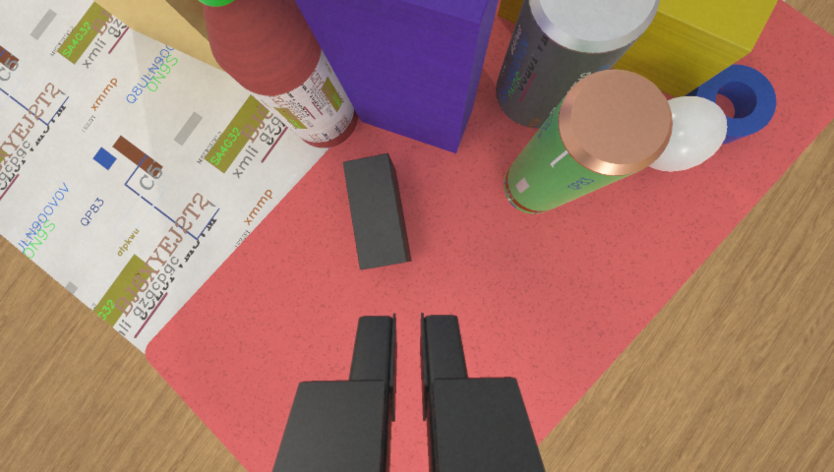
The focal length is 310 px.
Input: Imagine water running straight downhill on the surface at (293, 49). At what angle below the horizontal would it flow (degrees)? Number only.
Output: 58
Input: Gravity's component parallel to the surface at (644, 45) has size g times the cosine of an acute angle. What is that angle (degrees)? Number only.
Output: 0
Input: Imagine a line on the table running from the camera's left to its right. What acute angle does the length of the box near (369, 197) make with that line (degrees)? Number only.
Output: 80
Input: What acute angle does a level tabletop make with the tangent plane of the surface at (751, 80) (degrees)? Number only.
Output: 1
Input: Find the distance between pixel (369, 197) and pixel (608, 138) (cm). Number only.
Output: 15.9
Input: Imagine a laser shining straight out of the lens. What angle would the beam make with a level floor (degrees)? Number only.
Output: 84
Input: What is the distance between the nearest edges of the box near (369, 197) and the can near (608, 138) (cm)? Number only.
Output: 9.3
